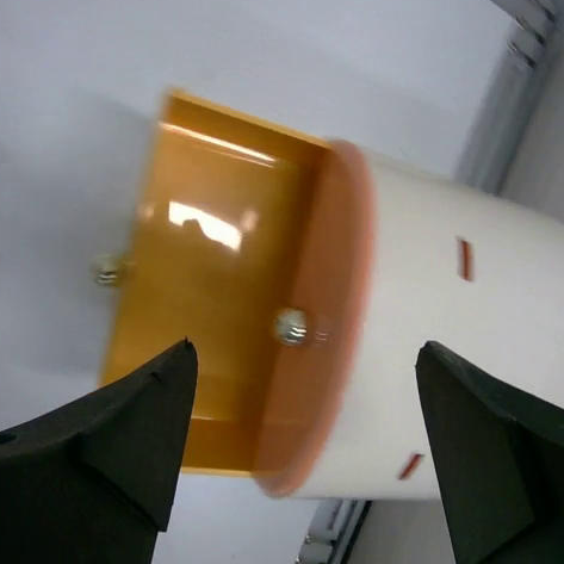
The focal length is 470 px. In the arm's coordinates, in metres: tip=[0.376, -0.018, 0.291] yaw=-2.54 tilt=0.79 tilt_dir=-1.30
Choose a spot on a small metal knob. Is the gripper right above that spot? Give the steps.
Small metal knob: pixel (291, 320)
Where the gripper would land: (224, 284)
Gap right in the image ≈ 0.023 m
Gap up in the image ≈ -0.009 m
Image right, in the arm's axes = (cos(yaw), sin(yaw)) = (cos(-2.54), sin(-2.54)) = (-0.824, -0.566)
Image up, in the arm's axes = (-sin(yaw), cos(yaw)) = (0.566, -0.824)
Move = gap right * image right + gap up * image up = 0.023 * (-0.824, -0.566) + (-0.009) * (0.566, -0.824) = (-0.024, -0.006) m
Target = tip + move = (0.376, -0.018) + (-0.024, -0.006) = (0.352, -0.024) m
Length of the move = sqrt((-0.024)^2 + (-0.006)^2) = 0.025 m
Lined up (within 0.02 m)? 0.025 >= 0.02, so no
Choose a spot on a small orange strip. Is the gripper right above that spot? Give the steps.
Small orange strip: pixel (416, 457)
Where the gripper would land: (224, 284)
Gap right in the image ≈ 0.081 m
Gap up in the image ≈ -0.081 m
Image right, in the arm's axes = (cos(yaw), sin(yaw)) = (cos(-2.54), sin(-2.54)) = (-0.824, -0.566)
Image up, in the arm's axes = (-sin(yaw), cos(yaw)) = (0.566, -0.824)
Move = gap right * image right + gap up * image up = 0.081 * (-0.824, -0.566) + (-0.081) * (0.566, -0.824) = (-0.113, 0.021) m
Target = tip + move = (0.376, -0.018) + (-0.113, 0.021) = (0.263, 0.003) m
Length of the move = sqrt((-0.113)^2 + 0.021^2) = 0.115 m
Lined up (within 0.02 m)? 0.115 >= 0.02, so no
